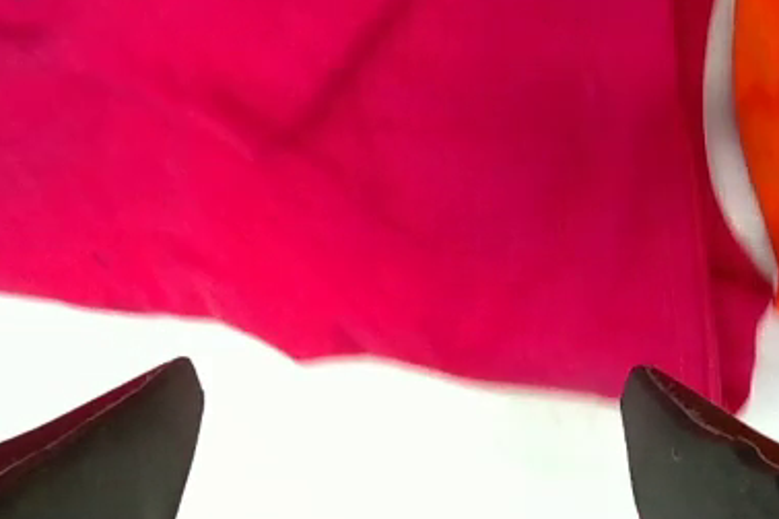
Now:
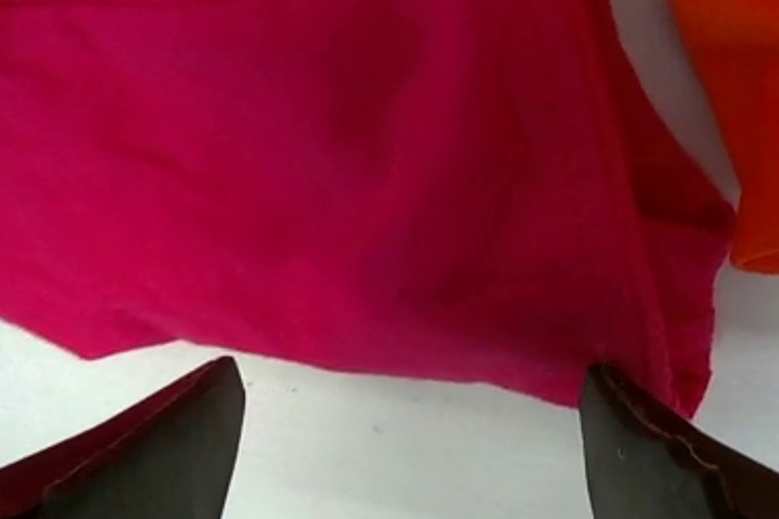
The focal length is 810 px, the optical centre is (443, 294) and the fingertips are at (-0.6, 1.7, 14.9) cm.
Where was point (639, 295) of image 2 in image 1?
[709, 338]
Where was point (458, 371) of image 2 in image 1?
[581, 389]
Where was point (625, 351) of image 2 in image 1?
[691, 374]
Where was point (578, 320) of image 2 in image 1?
[666, 353]
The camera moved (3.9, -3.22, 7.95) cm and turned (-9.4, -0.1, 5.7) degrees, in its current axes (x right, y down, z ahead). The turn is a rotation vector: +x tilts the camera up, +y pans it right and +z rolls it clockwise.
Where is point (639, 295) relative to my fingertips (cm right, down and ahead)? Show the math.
Same point in image 1: (709, 338)
Lens distortion: small
Without the rotation = (709, 338) rotated by (9.4, 0.1, -5.7) degrees = (709, 178)
Shift in y = 178 - 295 = -117 px
Pixels from centre = 178 - 294 = -116 px
Depth = (focal length · move down - pixels from centre · move ahead) / shift = (810 · (-3.22) - (-116) · 7.95) / (-117) = (-2608.2 - (-922.2)) / (-117) = -1686 / (-117) = 14.4 cm
Right of the camera = (x - centre x) · depth / focal length = (639 - 443) · 14.4 / 810 = 3.5 cm
Down from the camera = (y - centre y) · depth / focal length = (295 - 294) · 14.4 / 810 = 0.0 cm
From the fingertips = (right, down, depth) - fingertips = (3.5, 0.0, 14.4) - (-0.6, 1.7, 14.9) = (4.1, -1.7, -0.5) cm
Would the fingertips close on that exact spot? maybe
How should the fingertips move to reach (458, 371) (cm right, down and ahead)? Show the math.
Same point in image 1: (581, 389)
Lens distortion: small
Without the rotation = (581, 389) rotated by (9.4, 0.1, -5.7) degrees = (584, 242)
Shift in y = 242 - 371 = -129 px
Pixels from centre = 242 - 294 = -52 px
Depth = (focal length · move down - pixels from centre · move ahead) / shift = (810 · (-3.22) - (-52) · 7.95) / (-129) = (-2608.2 - (-413.4)) / (-129) = -2194.8 / (-129) = 17.0 cm
Right of the camera = (x - centre x) · depth / focal length = (458 - 443) · 17.0 / 810 = 0.3 cm
Down from the camera = (y - centre y) · depth / focal length = (371 - 294) · 17.0 / 810 = 1.6 cm
From the fingertips = (right, down, depth) - fingertips = (0.3, 1.6, 17.0) - (-0.6, 1.7, 14.9) = (0.9, -0.1, 2.1) cm
Would the fingertips close on that exact spot? maybe
